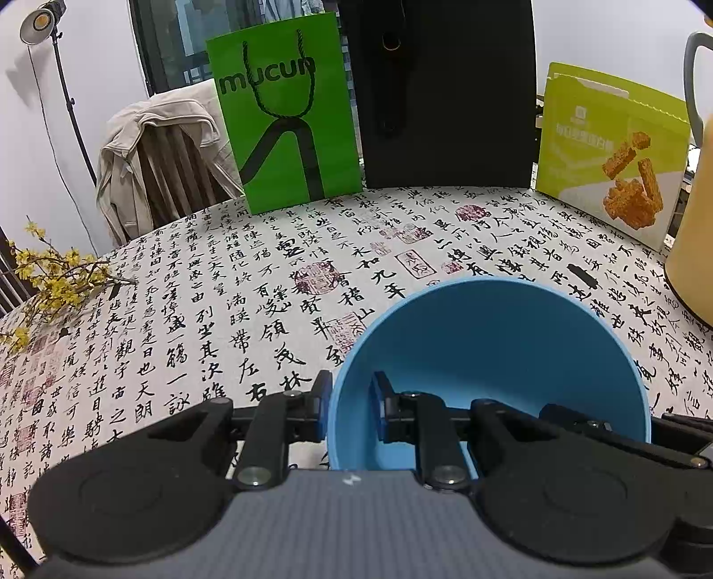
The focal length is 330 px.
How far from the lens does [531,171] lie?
433 mm

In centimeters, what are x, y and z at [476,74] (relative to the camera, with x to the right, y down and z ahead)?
(16.6, -30.0, 35.4)

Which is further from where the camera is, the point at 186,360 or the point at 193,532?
the point at 186,360

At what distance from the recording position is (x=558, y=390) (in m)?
0.164

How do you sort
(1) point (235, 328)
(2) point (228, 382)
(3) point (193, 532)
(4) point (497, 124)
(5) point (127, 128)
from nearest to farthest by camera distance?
(3) point (193, 532), (2) point (228, 382), (1) point (235, 328), (4) point (497, 124), (5) point (127, 128)

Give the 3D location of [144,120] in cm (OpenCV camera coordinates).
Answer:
(-69.7, -59.0, 83.6)

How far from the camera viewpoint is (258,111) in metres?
0.391

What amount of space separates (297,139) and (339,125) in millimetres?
62

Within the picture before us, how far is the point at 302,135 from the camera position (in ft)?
1.394

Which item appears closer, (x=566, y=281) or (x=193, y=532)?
(x=193, y=532)

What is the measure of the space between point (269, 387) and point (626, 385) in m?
0.237

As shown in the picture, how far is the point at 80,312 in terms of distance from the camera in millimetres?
368

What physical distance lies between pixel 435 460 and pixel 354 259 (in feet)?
0.997

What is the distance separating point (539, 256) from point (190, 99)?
1108 mm

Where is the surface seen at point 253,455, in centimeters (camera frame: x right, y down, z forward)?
(-2.2, 3.6, 6.7)

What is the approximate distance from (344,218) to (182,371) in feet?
0.916

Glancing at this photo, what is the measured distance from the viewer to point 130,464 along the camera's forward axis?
2.10 inches

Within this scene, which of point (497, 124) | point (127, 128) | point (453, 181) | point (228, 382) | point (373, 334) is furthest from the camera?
point (127, 128)

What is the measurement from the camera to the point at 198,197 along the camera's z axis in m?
1.088

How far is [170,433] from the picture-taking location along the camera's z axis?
0.075 metres

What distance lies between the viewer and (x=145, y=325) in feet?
1.062

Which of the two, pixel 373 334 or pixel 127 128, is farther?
pixel 127 128

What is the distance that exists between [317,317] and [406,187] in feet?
0.943
